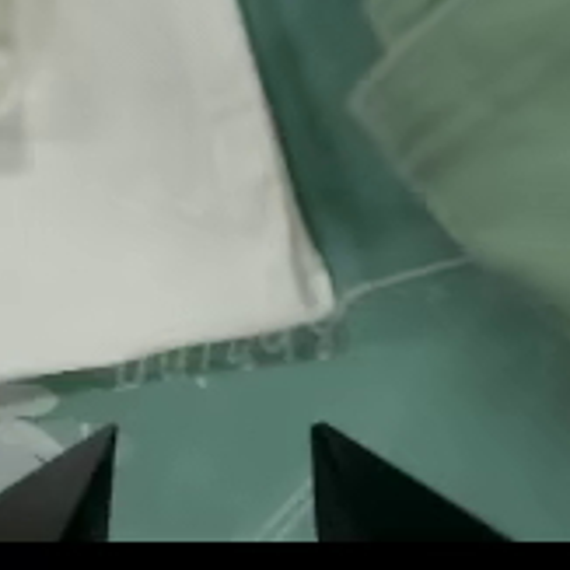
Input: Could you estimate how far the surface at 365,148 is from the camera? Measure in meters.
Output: 0.23 meters
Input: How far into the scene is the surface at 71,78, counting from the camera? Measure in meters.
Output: 0.27 meters
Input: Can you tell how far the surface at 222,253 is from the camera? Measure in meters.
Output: 0.26 meters
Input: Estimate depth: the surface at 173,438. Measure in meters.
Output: 0.30 meters
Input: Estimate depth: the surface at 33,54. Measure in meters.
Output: 0.27 meters
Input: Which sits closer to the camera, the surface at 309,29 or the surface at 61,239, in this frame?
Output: the surface at 309,29
